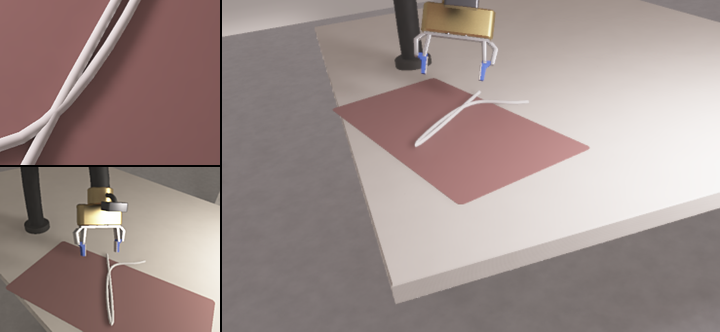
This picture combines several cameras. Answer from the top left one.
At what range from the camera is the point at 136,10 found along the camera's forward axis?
213 mm

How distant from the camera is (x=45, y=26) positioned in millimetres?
193

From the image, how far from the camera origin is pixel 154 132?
195 millimetres

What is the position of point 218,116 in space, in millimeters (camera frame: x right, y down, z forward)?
(69, 21, 209)

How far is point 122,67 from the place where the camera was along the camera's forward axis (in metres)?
0.200

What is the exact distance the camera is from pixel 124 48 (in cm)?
20.3

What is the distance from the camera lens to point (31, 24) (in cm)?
19.1

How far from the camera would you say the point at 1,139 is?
0.166 metres

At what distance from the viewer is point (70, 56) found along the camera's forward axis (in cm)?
19.3

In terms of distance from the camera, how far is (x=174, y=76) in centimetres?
20.8
